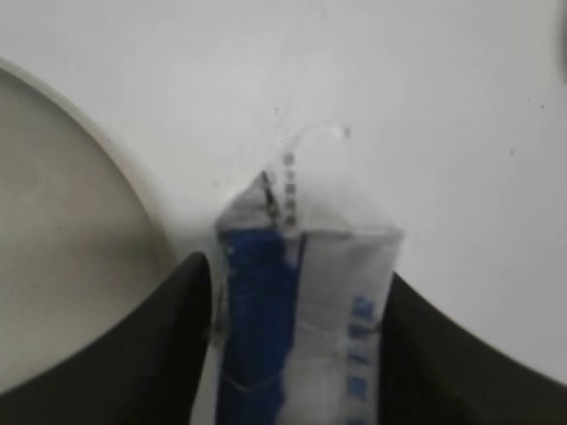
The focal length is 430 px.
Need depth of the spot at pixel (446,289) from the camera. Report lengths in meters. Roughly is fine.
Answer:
Depth: 0.17 m.
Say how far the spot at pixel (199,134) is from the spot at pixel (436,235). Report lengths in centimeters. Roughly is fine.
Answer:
Somewhere around 10 cm.
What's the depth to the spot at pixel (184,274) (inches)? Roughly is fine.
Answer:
I'd estimate 4 in.
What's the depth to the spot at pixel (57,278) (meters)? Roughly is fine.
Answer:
Approximately 0.15 m.
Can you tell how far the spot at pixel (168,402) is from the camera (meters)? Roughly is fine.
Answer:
It's roughly 0.08 m from the lens.
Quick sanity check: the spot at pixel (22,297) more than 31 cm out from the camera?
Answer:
no
